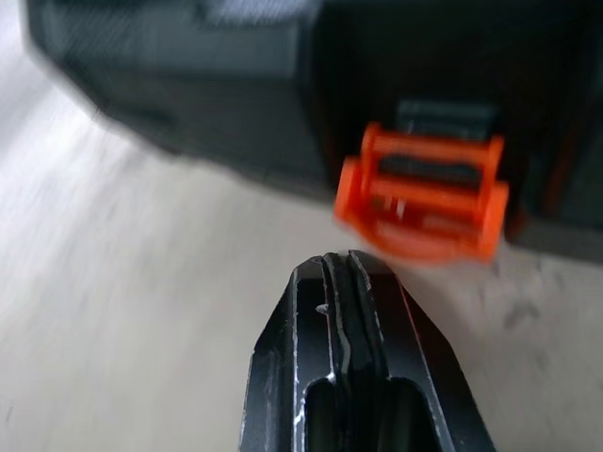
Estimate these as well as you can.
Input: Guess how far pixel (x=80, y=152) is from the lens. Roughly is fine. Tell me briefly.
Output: It's about 157 millimetres away.
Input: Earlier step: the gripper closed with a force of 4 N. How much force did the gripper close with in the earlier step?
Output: The gripper closed with a force of 4 N.
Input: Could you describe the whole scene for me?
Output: A black gripper with worn edges reaches up from the bottom of the picture over a pale, blurry surface. Ahead of it is a dark case-like object with a bright orange latch on its side.
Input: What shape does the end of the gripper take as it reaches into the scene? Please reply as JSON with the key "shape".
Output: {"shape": "tapered"}
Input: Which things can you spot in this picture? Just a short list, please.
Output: Dark case, orange latch, black gripper, pale surface
